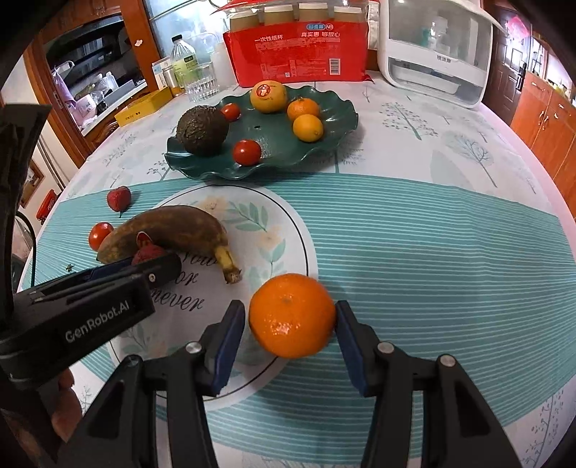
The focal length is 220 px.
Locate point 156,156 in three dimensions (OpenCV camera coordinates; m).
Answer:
(-0.205, -0.141, 0.275)

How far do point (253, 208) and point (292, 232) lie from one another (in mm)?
44

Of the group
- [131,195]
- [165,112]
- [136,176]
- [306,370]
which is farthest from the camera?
[165,112]

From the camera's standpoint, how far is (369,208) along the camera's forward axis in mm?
173

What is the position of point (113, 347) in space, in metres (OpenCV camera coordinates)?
(-0.149, 0.085, 0.129)

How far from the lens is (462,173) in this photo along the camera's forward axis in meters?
0.188

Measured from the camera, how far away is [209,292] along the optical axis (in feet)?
0.490

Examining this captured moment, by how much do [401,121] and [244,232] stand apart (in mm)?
275

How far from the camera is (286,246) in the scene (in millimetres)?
163

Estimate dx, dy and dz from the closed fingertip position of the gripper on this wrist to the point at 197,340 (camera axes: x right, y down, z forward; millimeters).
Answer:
(-63, 26, 2)

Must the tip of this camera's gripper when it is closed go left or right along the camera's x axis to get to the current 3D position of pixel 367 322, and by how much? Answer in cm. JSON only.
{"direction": "right", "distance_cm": 4.8}

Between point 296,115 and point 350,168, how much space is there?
97 millimetres

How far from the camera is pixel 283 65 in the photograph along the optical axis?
13.37 inches

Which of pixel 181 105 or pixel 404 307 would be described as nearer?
pixel 404 307

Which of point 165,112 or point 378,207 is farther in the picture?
point 165,112

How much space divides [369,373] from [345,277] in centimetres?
8.2

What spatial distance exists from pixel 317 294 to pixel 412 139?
249 mm

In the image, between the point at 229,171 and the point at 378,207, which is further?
the point at 229,171

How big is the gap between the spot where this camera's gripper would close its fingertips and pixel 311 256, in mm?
43

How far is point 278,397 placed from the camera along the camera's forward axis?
0.108 meters

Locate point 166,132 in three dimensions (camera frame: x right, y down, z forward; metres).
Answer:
(-0.230, -0.216, 0.325)

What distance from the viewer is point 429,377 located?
0.060 meters

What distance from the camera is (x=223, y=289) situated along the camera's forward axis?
0.149 meters

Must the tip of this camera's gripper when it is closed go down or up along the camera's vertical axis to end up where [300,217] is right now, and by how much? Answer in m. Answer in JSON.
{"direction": "up", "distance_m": 0.061}

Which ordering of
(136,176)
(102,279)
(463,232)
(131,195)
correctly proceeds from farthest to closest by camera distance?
(136,176)
(131,195)
(463,232)
(102,279)

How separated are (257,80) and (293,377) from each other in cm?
51.8

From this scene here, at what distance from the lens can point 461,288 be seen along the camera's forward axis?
0.126 m
